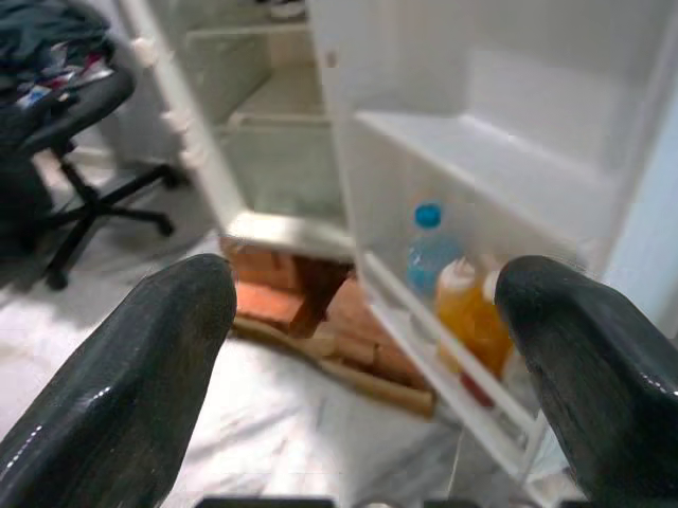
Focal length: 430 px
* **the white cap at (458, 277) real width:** 4 centimeters
